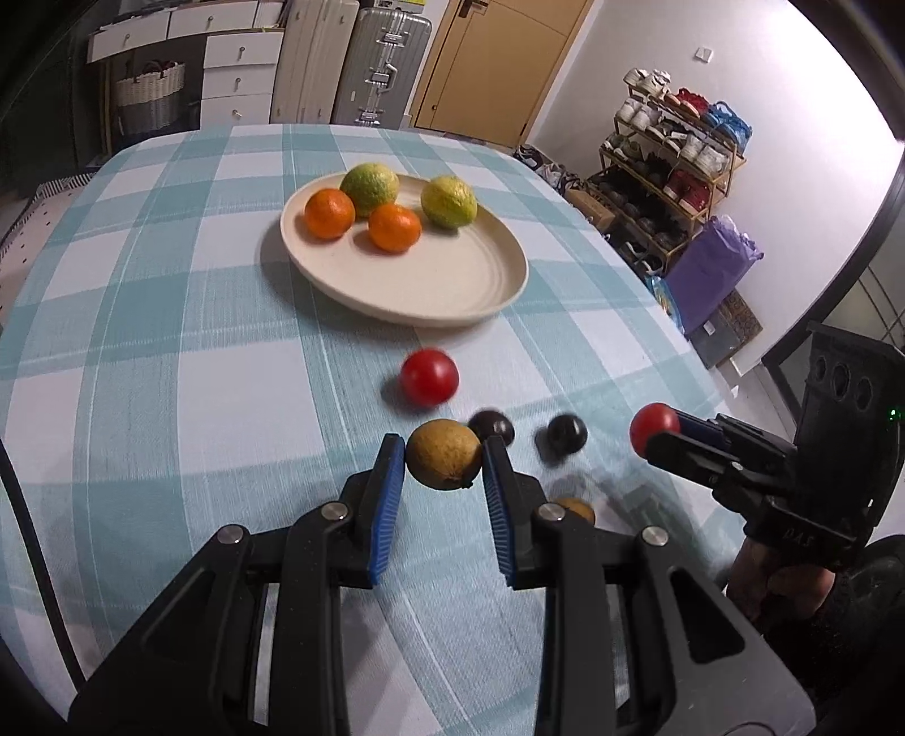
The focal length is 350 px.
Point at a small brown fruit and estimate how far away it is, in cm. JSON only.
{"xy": [441, 450], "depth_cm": 11.1}
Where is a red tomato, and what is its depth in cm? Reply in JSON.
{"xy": [429, 376], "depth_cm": 20.1}
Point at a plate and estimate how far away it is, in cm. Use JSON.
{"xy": [453, 279], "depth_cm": 30.1}
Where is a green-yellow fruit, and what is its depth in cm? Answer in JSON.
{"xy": [447, 200], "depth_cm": 31.4}
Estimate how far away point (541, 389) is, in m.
0.261
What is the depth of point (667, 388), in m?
0.323
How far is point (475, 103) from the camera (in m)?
2.349
